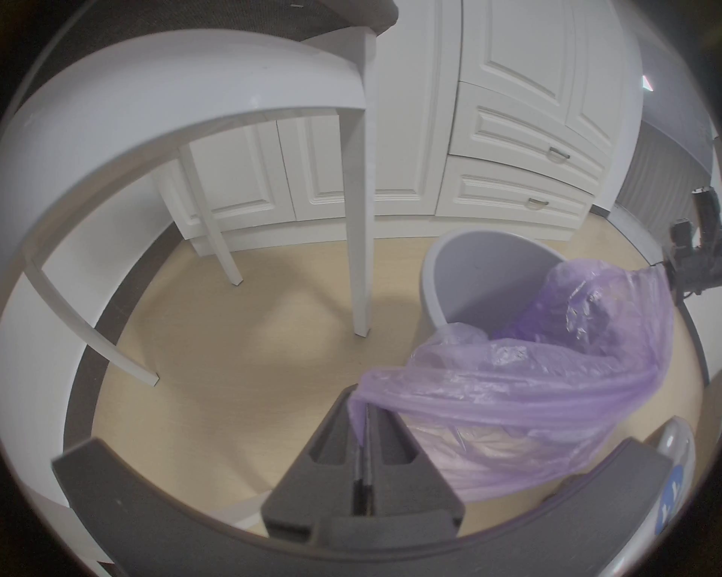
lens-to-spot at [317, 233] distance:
0.564 metres
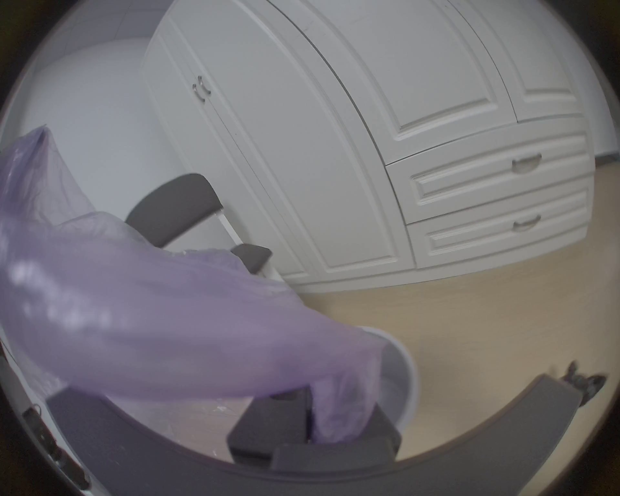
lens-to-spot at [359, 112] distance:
0.339 metres
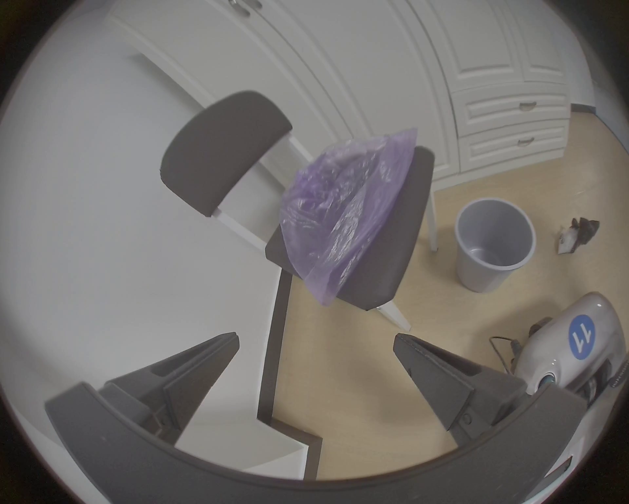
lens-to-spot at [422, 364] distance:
0.060 metres
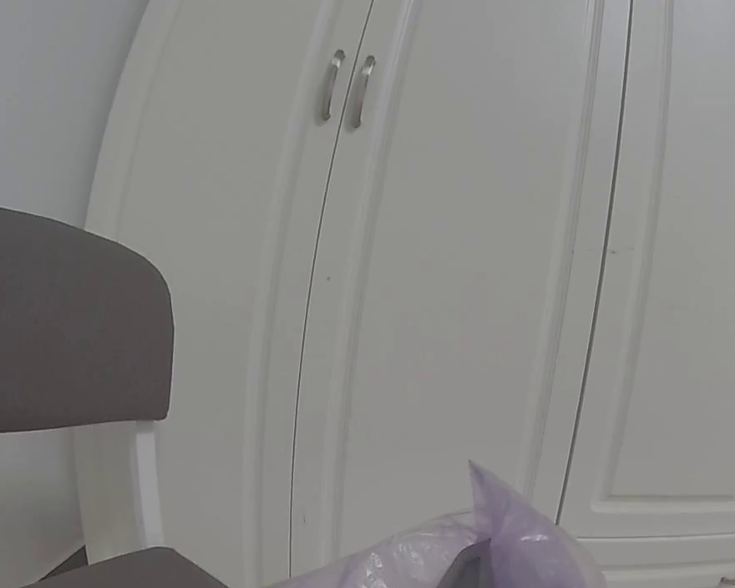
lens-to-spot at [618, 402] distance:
0.540 metres
